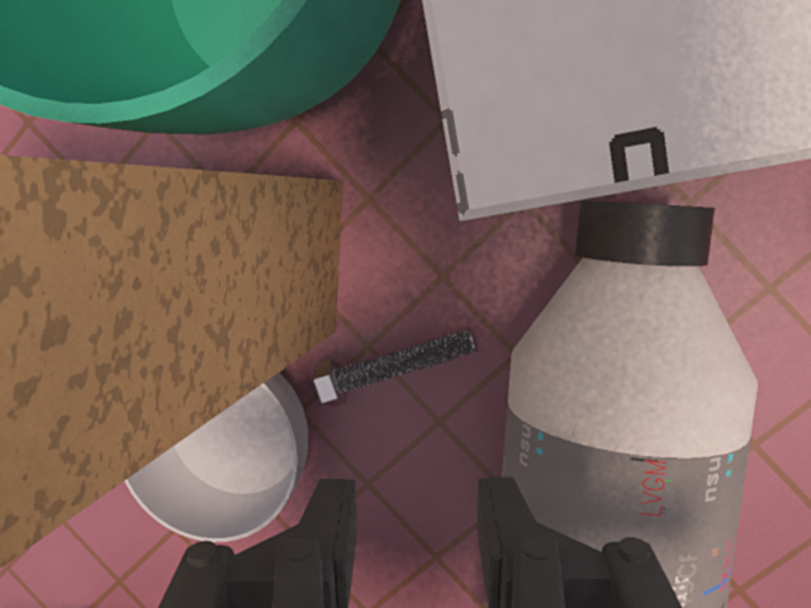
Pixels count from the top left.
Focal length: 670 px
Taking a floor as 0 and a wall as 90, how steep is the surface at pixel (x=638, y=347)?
About 32°.
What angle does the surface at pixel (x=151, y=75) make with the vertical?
About 17°.
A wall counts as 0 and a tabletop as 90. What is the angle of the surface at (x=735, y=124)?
About 90°.
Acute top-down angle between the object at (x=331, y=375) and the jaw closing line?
About 19°.
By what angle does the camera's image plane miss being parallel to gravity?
About 76°.
